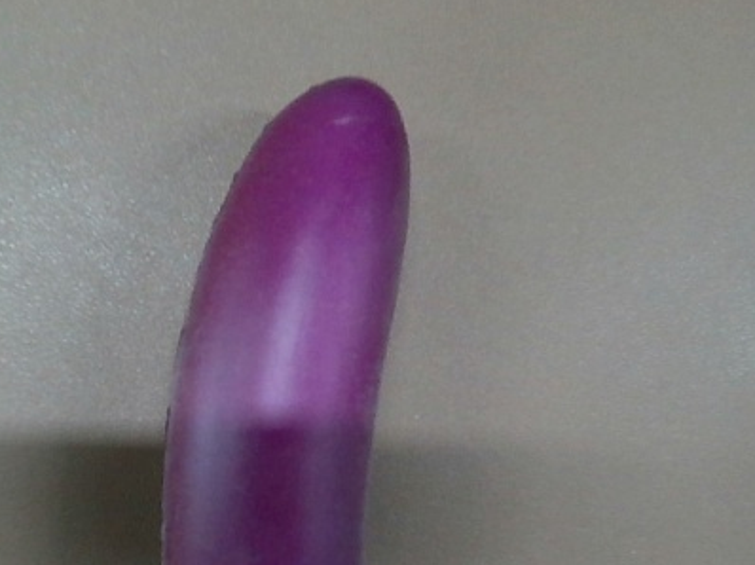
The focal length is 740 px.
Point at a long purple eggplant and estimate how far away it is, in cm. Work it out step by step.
Pixel: (285, 336)
Edge pixels: (168, 450), (366, 465)
Size in pixels = sqrt((366 - 168)^2 + (465 - 450)^2) = 199 px
True size: about 3.6 cm
Distance = focal length * true size / size in pixels = 740 * 3.6 / 199 = 13.4 cm
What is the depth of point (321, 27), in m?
0.166
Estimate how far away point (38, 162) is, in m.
0.153
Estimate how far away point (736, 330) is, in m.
0.193
